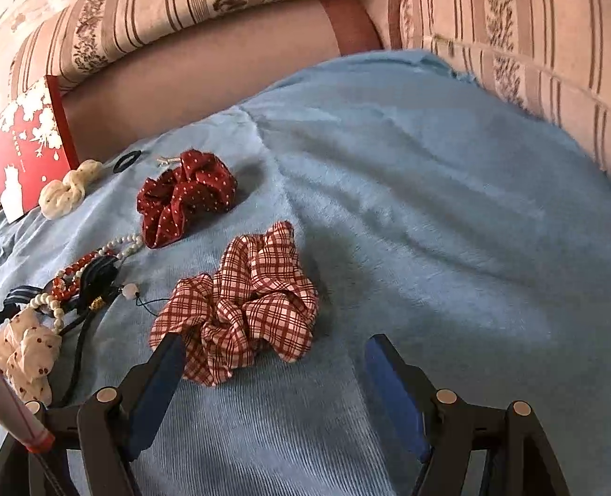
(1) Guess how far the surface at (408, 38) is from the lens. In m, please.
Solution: 0.422 metres
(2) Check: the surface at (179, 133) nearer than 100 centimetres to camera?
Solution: yes
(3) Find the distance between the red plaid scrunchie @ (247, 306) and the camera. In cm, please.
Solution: 12.8 centimetres
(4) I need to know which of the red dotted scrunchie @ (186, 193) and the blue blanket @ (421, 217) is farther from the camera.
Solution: the red dotted scrunchie
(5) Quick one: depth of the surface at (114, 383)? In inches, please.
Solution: 5.3 inches
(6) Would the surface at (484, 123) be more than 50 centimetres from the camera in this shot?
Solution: no
